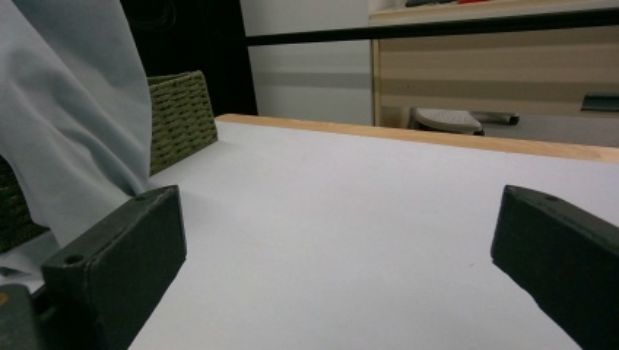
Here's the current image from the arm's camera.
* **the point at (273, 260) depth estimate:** 28 cm
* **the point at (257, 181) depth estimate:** 41 cm
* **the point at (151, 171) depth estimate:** 46 cm
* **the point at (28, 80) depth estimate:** 26 cm
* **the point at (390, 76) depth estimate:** 151 cm
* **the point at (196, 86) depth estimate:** 50 cm
